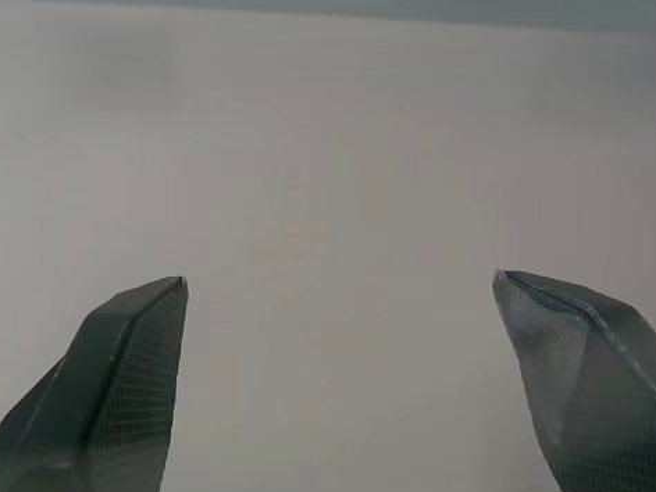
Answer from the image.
**Question:** the depth at point (179,342)? (Unit: inches)
**Answer:** About 3.7in from the camera.

**Question:** what's the real distance point (89,394) to point (102,434)
(Unit: inches)
**Answer:** It's about 0.2in.

**Question:** Who is nearer to the camera, point (89,394) or point (539,425)?
**Answer:** Point (89,394) is the nearer one.

